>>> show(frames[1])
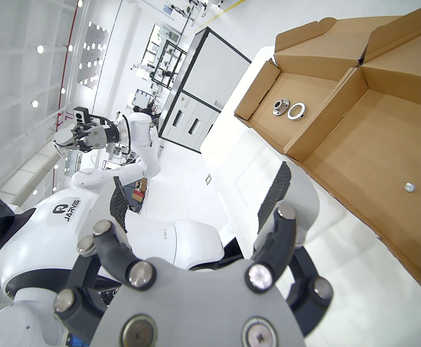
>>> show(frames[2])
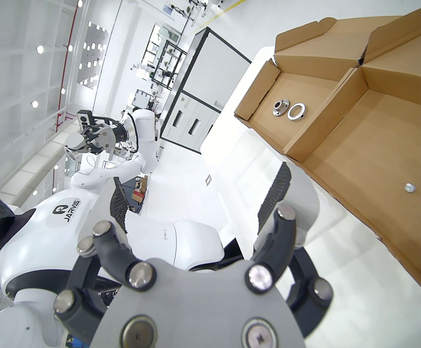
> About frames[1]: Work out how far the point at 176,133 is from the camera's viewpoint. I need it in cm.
111.6
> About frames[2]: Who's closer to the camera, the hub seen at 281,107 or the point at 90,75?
hub seen at 281,107
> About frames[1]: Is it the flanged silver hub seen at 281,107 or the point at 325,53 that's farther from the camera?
flanged silver hub seen at 281,107
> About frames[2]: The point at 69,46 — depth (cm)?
447.2
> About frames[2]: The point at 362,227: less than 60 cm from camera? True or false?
true
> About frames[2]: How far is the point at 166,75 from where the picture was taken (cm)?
354.9
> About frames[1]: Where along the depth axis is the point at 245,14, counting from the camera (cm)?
281.8
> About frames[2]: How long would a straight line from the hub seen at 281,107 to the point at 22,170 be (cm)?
613.4
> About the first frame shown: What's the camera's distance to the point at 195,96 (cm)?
101.1
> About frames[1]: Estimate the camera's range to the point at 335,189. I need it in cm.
29.7
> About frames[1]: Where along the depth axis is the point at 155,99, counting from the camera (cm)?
525.5
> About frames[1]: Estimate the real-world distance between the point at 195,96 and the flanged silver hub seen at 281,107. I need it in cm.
66.6
